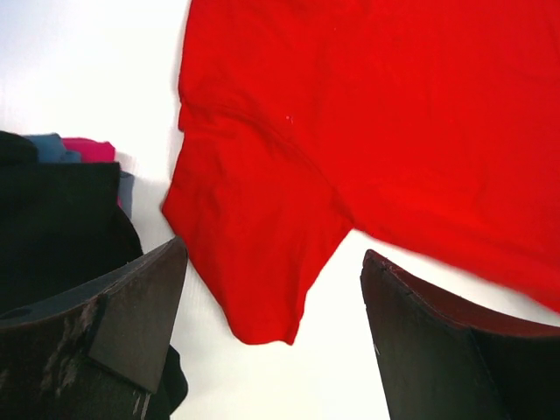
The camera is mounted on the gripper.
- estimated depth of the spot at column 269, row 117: 31.2 cm.
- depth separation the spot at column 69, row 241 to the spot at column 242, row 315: 16.0 cm.
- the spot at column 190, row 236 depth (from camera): 30.0 cm.
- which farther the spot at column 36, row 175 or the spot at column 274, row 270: The spot at column 274, row 270.
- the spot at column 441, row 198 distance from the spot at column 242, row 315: 25.3 cm.
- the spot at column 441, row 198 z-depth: 38.6 cm.
